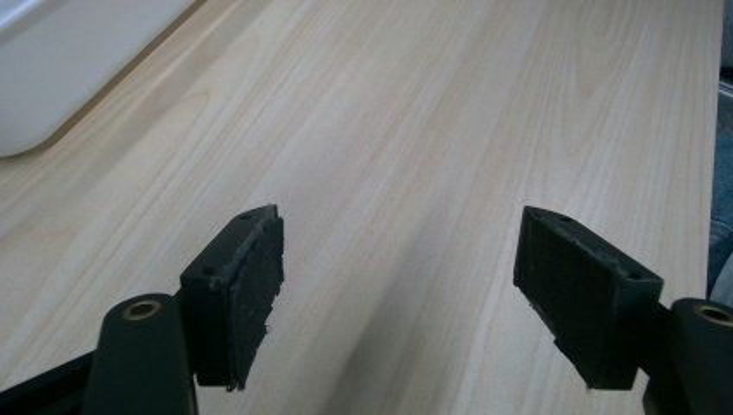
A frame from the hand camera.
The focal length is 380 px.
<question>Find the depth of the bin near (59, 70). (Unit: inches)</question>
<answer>5.6 inches</answer>
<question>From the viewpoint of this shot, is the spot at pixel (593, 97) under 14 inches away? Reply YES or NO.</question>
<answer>YES</answer>
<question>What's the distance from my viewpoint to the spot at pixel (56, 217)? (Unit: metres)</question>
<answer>0.147 metres</answer>
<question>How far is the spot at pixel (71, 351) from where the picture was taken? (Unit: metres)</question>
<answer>0.128 metres</answer>
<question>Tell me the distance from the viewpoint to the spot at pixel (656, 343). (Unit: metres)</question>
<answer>0.066 metres</answer>
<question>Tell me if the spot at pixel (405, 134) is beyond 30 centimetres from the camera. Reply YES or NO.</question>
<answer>NO</answer>
